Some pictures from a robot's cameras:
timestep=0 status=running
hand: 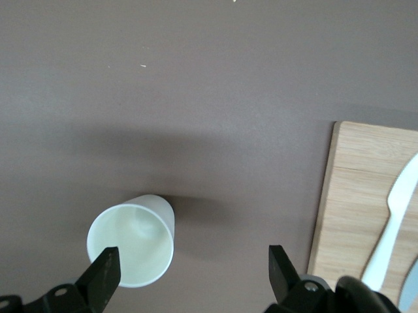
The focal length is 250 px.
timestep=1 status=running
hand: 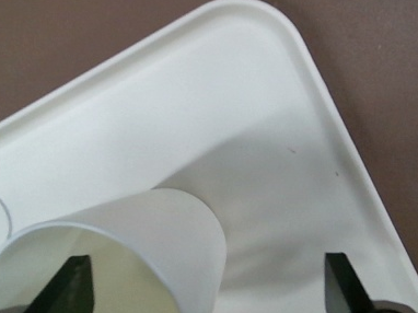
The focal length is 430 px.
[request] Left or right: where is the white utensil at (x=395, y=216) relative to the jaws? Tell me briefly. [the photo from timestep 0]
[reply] Easy: right.
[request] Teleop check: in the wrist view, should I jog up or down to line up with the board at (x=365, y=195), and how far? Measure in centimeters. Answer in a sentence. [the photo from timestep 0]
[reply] Move 0.3cm up.
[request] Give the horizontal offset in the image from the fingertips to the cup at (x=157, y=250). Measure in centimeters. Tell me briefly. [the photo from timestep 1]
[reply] Close to 1.5cm left.
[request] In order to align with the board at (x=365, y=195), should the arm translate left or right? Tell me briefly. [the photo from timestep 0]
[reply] Looks like right.
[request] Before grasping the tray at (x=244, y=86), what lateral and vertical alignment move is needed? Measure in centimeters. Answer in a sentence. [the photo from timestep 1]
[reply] The move is 1.5cm right and 6.6cm up.
